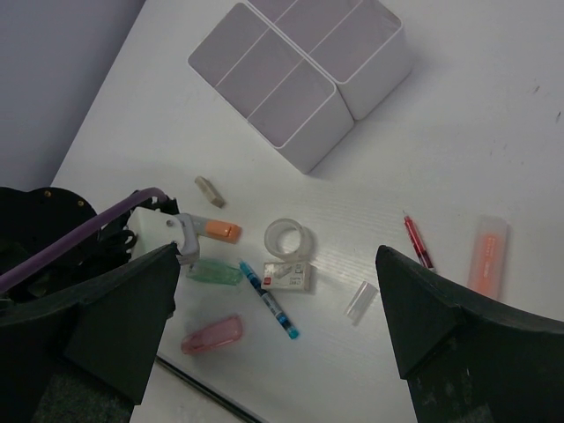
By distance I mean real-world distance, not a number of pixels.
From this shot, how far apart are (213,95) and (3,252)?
414 mm

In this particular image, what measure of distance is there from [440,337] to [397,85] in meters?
0.39

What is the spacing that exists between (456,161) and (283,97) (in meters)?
0.19

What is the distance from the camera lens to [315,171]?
1.395ft

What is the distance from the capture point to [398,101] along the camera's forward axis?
1.330 ft

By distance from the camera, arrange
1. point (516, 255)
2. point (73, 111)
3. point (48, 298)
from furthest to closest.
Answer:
point (73, 111) → point (516, 255) → point (48, 298)

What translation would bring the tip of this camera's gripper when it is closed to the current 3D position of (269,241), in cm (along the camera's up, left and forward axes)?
(-1.8, 1.8, 25.7)

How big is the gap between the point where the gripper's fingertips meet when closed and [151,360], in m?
0.06

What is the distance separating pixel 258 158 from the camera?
1.561ft

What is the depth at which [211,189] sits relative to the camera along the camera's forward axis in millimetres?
480

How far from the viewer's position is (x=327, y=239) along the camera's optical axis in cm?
38.9

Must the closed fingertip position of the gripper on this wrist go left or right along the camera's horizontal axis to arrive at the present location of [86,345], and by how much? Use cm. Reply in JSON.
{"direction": "left", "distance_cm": 4.4}

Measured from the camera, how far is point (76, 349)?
7.9 cm

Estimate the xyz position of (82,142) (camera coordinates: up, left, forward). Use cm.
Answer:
(13.9, 43.3, 71.6)

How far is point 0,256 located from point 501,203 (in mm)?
396

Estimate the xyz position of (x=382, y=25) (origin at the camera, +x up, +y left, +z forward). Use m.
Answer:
(0.193, -0.098, 0.360)

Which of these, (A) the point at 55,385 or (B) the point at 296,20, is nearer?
(A) the point at 55,385

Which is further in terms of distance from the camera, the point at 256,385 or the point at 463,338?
the point at 256,385

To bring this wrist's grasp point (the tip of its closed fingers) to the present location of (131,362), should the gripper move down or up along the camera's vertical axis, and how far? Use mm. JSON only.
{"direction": "down", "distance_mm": 29}

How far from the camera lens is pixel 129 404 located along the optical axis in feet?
0.35

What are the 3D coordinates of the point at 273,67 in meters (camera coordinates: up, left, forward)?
(0.156, 0.018, 0.379)

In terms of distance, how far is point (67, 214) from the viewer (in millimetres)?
242

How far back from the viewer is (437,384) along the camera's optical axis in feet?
0.29

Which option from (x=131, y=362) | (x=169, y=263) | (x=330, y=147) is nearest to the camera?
(x=131, y=362)

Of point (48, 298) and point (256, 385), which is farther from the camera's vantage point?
point (256, 385)

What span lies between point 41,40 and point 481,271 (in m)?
0.88

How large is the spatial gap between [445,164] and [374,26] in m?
0.16
